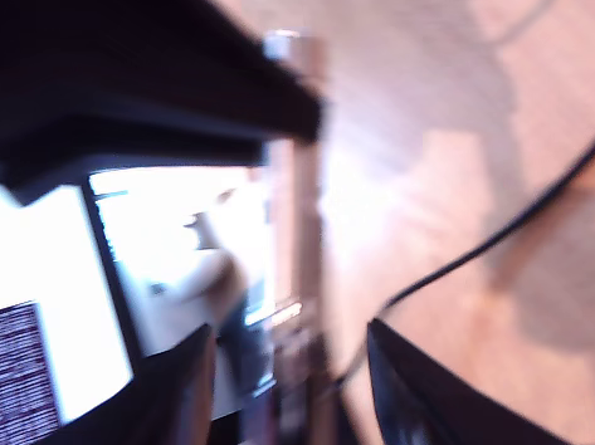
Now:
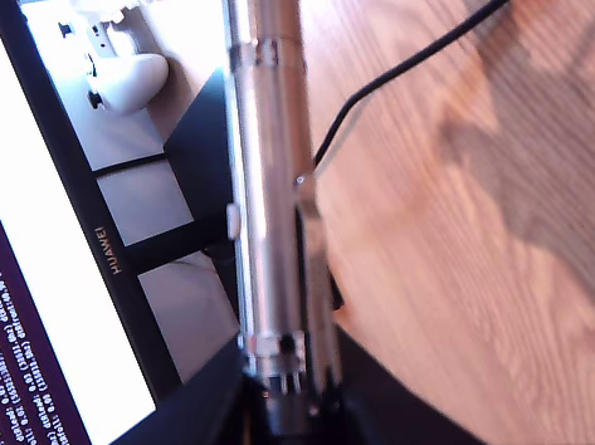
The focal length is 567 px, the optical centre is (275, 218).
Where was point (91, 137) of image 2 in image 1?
[151, 322]
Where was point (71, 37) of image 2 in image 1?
[143, 235]
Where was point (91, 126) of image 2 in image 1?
[152, 312]
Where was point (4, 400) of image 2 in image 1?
out of view
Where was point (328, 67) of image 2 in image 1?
[370, 271]
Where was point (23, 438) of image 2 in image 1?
out of view
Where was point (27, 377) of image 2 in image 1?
out of view
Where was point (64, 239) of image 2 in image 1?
hidden
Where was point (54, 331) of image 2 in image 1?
out of view
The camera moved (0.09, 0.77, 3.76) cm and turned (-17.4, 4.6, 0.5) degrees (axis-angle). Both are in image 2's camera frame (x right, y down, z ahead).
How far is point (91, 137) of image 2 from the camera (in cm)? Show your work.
Match in image 1: (151, 322)
Lens distortion: small
Corrected for the turn = (151, 322) rotated by (17.4, -4.6, -0.5) degrees = (104, 150)
Parallax in x = 104 - 91 = 13 px
Pixels from centre = 104 - 275 = -171 px
Depth = (focal length * move right - pixels from centre * move ahead) / parallax = (567 * 0.09 - (-171) * 3.76) / 13 = (51.03 - (-642.96)) / 13 = 693.99 / 13 = 53.4 cm
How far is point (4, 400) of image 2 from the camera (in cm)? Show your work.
Match in image 1: out of view, so can't triangulate
Estimated depth ~ 32.2 cm
